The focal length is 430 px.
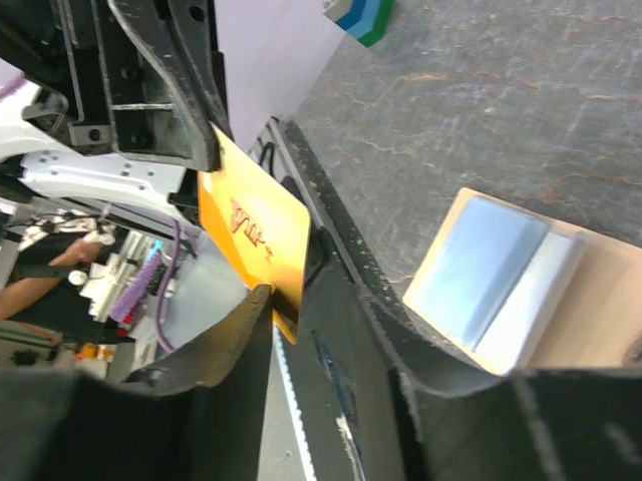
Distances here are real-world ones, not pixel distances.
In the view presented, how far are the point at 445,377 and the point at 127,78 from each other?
0.648 ft

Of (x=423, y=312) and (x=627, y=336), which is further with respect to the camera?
(x=423, y=312)

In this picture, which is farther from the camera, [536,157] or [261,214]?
[536,157]

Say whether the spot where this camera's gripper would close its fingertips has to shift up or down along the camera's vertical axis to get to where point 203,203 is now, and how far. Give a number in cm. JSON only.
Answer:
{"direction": "up", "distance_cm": 3.3}

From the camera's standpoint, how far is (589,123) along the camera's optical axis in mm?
282

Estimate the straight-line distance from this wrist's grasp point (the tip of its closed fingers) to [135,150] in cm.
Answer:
11.9

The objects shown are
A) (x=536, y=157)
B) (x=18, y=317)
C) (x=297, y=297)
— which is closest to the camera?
(x=297, y=297)

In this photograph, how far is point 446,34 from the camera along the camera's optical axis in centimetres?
44.3

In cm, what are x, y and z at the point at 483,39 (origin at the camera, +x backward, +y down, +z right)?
(-39.7, -18.4, 14.8)

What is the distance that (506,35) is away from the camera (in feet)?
1.223

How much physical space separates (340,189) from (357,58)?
8.26 inches

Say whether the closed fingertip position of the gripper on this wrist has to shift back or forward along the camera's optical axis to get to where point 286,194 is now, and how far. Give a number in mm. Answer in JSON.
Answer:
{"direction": "back", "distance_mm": 21}

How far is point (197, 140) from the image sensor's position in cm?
16.3

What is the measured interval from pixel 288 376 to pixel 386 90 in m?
0.334

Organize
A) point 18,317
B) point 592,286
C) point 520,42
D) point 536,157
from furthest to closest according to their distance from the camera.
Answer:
1. point 18,317
2. point 520,42
3. point 536,157
4. point 592,286

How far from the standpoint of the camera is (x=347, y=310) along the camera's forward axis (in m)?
0.410

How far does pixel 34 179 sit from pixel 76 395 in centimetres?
54.1

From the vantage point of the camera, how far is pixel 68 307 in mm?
1387

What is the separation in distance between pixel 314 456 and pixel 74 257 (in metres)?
1.199

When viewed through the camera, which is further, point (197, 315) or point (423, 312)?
point (197, 315)

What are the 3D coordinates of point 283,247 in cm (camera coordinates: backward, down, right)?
(-13.5, 0.2, -1.2)

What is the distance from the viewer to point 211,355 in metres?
0.084

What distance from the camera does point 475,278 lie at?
293 millimetres

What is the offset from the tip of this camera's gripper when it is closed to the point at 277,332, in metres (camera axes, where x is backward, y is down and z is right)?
(-0.342, 0.087, -0.046)

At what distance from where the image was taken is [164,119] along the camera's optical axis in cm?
18.8

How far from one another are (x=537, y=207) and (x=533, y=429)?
292 mm

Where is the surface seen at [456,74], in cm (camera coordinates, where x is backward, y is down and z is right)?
(-40.8, -15.6, 12.8)
